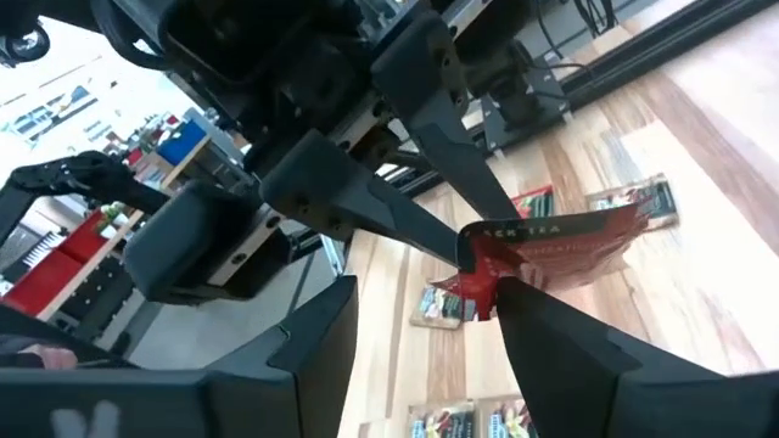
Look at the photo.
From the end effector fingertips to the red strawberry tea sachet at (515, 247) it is 1.0 inches.
